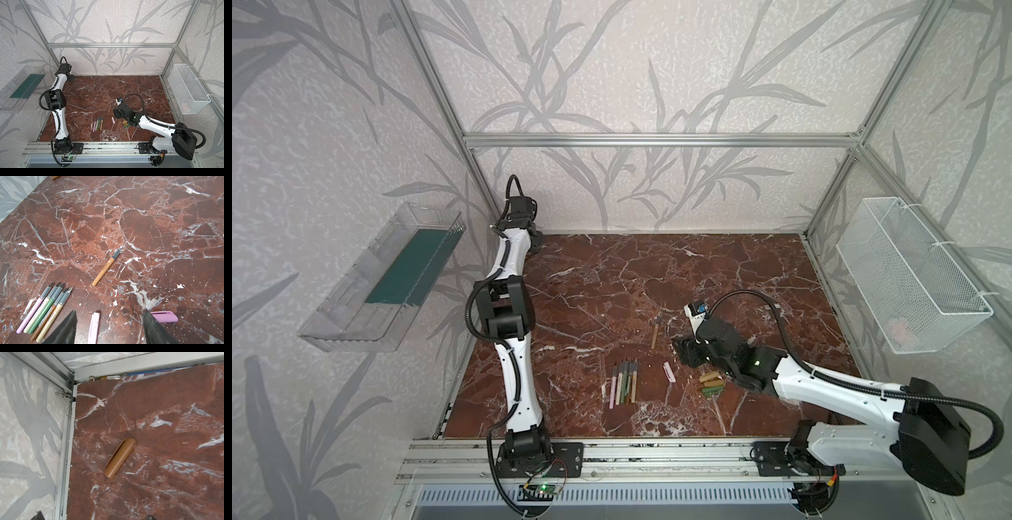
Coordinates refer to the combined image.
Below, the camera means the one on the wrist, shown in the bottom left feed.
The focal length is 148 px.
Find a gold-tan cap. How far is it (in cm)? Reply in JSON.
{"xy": [120, 458], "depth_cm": 19.5}
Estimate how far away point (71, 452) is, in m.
0.245
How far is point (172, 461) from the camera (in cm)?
17.7
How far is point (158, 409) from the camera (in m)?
0.190
